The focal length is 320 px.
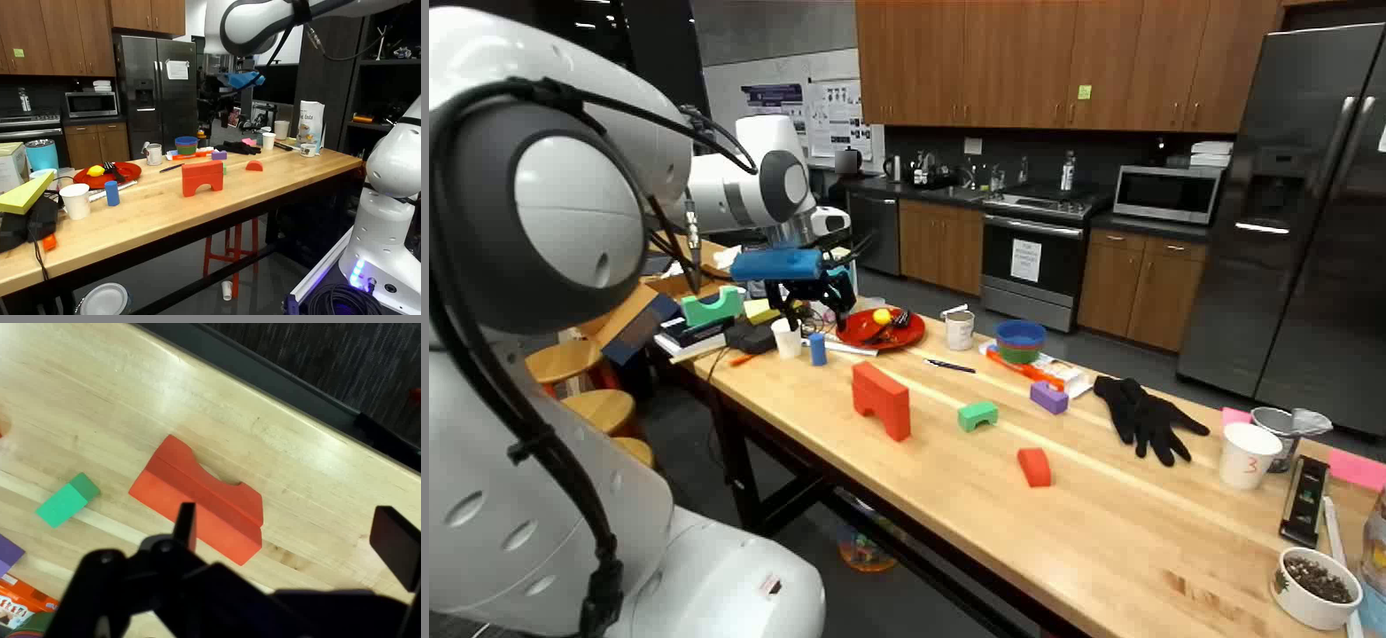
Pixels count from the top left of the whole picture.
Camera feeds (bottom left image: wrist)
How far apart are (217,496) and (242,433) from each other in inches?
3.86

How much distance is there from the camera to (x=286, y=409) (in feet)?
1.289

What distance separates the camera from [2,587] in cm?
54.2

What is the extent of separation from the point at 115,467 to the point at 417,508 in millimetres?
421

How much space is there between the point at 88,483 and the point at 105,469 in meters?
0.030

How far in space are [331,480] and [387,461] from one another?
0.075 m

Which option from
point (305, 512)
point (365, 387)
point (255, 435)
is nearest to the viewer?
point (255, 435)

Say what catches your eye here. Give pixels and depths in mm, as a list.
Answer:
- small green arch block (63, 504): 440 mm

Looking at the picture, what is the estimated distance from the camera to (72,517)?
19.70 inches

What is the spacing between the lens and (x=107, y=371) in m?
0.396

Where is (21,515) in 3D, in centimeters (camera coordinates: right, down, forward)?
(-28.7, 5.4, 50.8)

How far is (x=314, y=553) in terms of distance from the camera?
0.480 metres

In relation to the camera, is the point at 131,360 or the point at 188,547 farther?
the point at 131,360

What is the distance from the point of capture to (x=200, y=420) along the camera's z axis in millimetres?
409

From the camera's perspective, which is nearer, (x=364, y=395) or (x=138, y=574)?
(x=138, y=574)

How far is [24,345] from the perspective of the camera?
1.288 ft

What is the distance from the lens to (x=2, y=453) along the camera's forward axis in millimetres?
462

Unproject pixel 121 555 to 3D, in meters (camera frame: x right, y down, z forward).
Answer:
(-0.029, 0.025, 0.108)
